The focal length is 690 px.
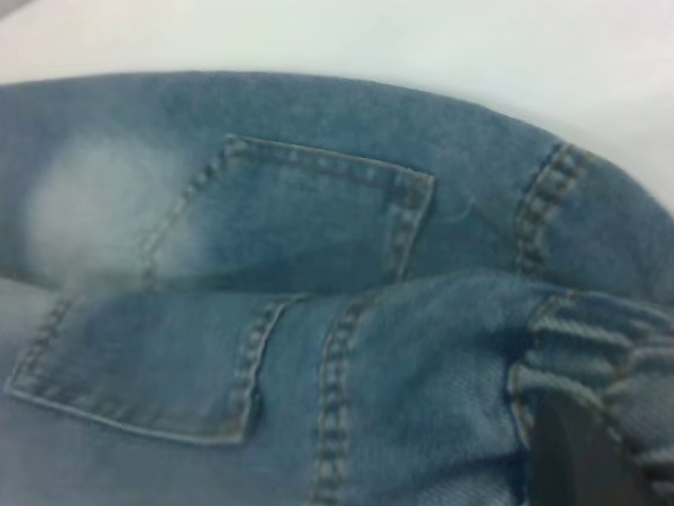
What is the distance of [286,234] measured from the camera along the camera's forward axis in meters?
0.267

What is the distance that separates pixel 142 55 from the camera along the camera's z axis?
0.367m

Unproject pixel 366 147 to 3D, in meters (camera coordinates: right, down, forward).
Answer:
(0.011, -0.041, 0.265)

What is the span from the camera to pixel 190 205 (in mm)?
295

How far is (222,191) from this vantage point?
0.947 ft

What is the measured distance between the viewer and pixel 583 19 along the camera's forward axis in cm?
22.8

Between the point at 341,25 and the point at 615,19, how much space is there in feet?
0.364

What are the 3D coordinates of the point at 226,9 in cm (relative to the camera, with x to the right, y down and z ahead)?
(-5.3, -11.6, 33.3)

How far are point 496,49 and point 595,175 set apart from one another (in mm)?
61

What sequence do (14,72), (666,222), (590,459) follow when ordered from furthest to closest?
(14,72)
(666,222)
(590,459)

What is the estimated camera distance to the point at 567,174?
0.220m

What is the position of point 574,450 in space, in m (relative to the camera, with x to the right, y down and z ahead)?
(0.034, 0.029, 0.101)

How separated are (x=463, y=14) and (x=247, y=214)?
0.112m

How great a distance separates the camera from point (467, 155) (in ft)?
0.792

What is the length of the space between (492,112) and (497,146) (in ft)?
0.046

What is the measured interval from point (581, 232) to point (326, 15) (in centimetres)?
14.9

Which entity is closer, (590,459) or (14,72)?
(590,459)

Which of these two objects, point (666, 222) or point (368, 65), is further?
point (368, 65)

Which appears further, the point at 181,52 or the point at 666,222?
the point at 181,52

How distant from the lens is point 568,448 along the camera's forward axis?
0.102m

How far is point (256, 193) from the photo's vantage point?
28.0cm

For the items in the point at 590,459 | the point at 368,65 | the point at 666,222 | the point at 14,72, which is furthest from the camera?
the point at 14,72

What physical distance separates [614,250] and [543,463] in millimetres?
105
